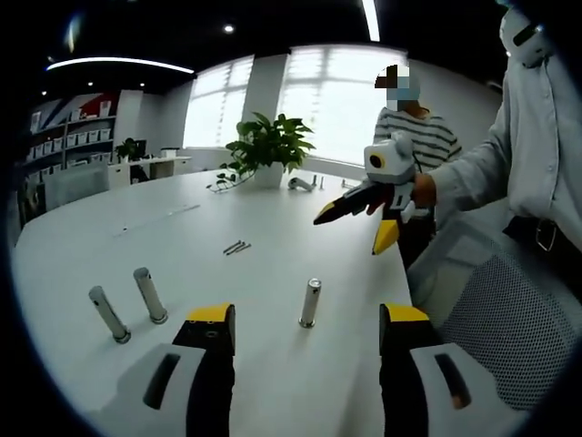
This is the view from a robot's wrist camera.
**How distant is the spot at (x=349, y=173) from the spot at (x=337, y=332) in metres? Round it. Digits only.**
2.36

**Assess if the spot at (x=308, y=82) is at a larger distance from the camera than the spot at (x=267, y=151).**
Yes.

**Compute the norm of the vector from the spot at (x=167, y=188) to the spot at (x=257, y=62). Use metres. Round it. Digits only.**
3.05

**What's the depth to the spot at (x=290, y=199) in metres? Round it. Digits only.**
0.74

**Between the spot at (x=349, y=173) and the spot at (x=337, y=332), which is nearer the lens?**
spot at (x=337, y=332)

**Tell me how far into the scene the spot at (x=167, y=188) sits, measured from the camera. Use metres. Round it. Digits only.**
0.68

